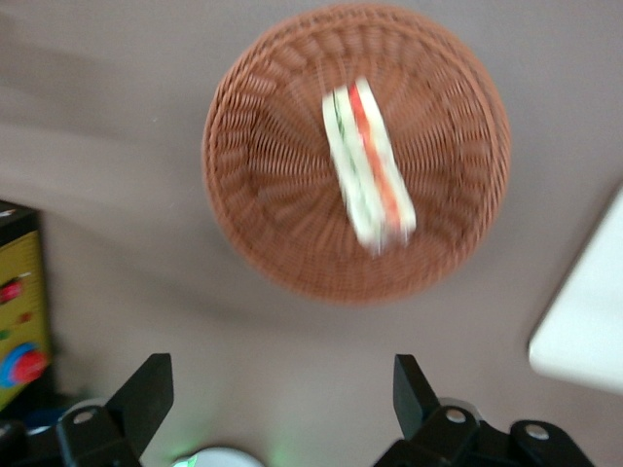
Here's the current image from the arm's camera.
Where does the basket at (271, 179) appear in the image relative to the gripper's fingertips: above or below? above
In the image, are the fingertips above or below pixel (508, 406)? above
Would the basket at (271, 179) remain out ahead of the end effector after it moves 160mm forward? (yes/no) yes
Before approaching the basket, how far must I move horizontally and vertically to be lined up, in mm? left: 34mm, up: 74mm
